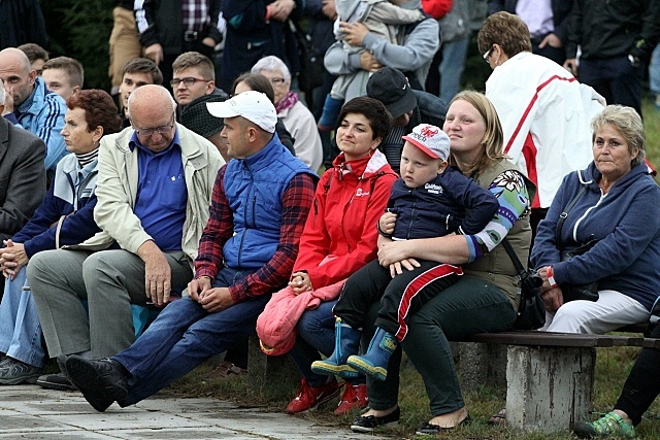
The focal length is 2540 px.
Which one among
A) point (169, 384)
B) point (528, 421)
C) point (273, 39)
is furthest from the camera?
point (273, 39)

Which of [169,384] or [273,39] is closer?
[169,384]

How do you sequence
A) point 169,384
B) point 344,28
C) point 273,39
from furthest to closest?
1. point 273,39
2. point 344,28
3. point 169,384

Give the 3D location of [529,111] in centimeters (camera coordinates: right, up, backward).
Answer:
(119, 64, -1512)

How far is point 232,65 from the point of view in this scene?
21.9 metres

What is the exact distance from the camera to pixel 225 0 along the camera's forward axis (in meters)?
21.6

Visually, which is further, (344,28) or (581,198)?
(344,28)

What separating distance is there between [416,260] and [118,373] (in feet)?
5.79

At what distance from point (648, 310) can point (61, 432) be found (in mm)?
3045

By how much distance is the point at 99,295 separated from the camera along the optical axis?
13992mm

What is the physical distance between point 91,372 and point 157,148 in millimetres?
2450

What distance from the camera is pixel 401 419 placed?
12445 mm

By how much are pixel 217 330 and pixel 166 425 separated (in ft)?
4.44

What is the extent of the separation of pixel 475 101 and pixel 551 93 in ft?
9.26

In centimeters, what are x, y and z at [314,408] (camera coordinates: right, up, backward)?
(-8, -98, -1316)

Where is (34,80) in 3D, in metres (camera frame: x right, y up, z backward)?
(-2.08, 0.98, -17.91)

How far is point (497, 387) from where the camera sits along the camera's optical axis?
48.3ft

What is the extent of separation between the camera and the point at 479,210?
11.7 m

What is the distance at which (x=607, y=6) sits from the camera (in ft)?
68.1

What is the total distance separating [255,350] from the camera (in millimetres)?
14023

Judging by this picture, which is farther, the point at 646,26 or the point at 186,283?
the point at 646,26

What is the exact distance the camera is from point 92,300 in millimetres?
14016

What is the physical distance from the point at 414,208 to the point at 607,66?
895 cm
